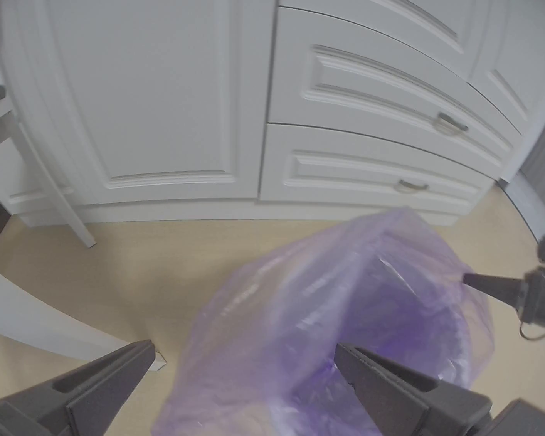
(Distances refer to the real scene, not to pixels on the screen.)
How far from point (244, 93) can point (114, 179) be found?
0.32 meters

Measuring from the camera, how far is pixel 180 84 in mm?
262

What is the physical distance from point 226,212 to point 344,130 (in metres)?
0.32

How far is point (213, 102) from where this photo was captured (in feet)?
0.97

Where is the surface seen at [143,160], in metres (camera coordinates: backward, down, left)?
(-0.341, -0.121, 0.248)

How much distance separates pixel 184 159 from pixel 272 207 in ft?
0.78

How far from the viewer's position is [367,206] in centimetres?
53.7

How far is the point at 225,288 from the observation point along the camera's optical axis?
38.0cm

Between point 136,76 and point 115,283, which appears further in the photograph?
point 115,283

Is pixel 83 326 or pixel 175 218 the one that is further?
pixel 175 218

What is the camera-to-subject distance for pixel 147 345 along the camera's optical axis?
7.0 cm

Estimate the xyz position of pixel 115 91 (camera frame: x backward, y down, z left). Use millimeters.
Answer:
(-236, -216, 240)

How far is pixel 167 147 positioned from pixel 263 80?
0.672 feet

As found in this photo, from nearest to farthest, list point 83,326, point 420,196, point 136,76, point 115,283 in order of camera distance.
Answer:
point 83,326
point 136,76
point 115,283
point 420,196

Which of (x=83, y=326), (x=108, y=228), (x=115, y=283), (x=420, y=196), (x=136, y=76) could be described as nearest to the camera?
(x=83, y=326)

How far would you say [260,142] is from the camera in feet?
1.19

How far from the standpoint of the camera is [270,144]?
36.9cm

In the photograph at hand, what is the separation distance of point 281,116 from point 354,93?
0.13 m

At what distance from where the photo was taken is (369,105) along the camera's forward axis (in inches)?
12.92

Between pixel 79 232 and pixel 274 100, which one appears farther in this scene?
pixel 79 232

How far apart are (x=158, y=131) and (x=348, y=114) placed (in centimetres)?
33.7

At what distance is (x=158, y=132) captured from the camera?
0.31 meters

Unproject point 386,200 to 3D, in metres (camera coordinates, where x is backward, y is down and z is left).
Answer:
(-0.518, -0.053, -0.309)
